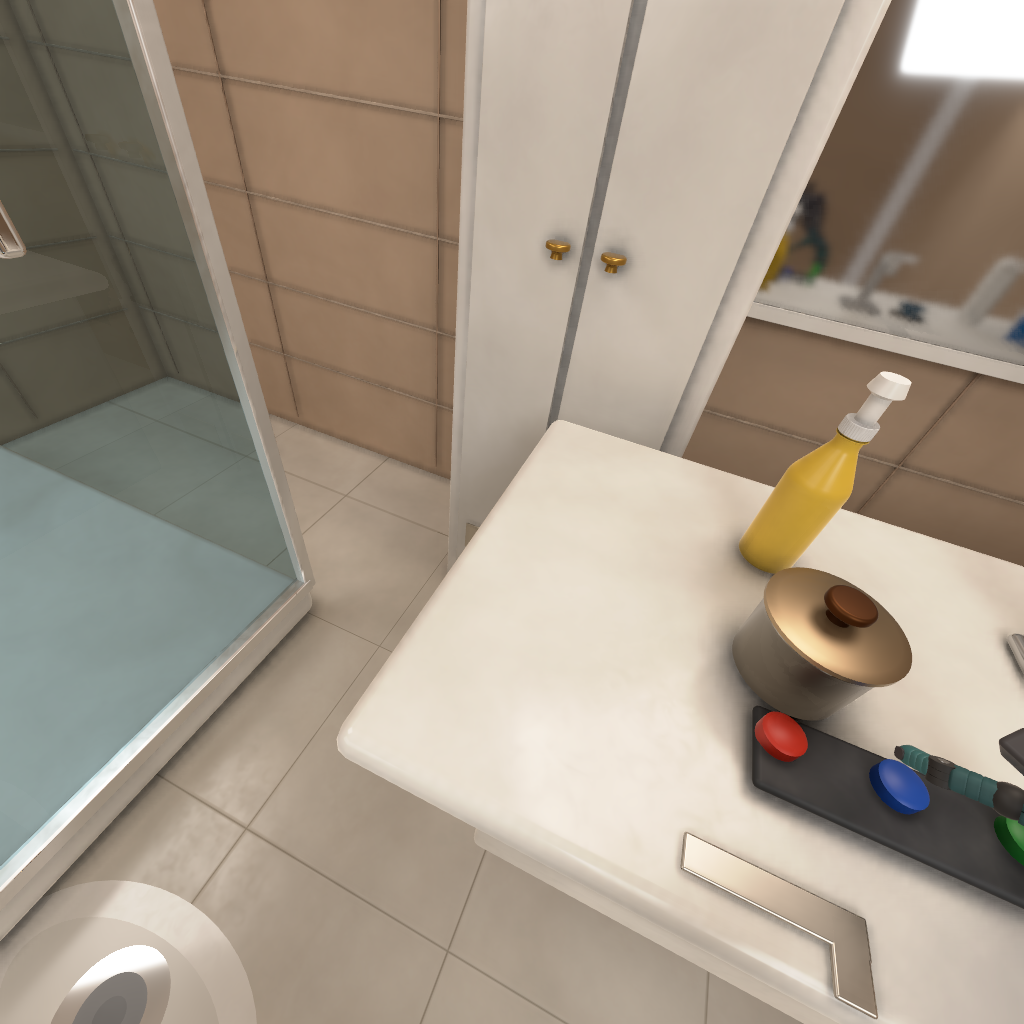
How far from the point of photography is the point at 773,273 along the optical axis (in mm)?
1065

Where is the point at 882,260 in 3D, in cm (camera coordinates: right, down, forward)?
(80.2, -54.4, 98.0)

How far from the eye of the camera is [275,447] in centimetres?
100.6

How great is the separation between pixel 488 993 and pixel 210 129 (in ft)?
7.807

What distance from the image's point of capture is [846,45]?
0.556 m

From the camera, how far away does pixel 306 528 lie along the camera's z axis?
166.0cm

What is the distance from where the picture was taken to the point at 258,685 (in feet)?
4.031

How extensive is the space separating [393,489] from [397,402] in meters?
0.352

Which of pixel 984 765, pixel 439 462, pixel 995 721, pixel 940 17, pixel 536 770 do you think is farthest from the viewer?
pixel 439 462

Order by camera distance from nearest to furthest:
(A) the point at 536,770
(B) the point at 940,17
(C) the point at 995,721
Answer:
(A) the point at 536,770
(C) the point at 995,721
(B) the point at 940,17

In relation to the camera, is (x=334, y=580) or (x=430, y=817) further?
(x=334, y=580)

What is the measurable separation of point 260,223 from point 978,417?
2.206 metres

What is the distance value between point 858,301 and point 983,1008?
119.1 centimetres

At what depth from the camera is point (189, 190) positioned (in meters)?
0.671

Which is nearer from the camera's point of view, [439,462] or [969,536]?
[969,536]

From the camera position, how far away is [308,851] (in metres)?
0.984

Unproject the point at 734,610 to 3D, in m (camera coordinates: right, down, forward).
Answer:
(0.275, 0.122, 0.560)

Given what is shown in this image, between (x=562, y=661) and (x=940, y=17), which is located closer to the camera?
(x=562, y=661)

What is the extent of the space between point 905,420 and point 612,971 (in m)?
1.448

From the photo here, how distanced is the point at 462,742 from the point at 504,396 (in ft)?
2.542

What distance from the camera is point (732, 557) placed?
0.628 meters

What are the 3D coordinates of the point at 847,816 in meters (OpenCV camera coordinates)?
(0.285, 0.258, 0.384)

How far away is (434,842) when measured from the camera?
102.2 cm
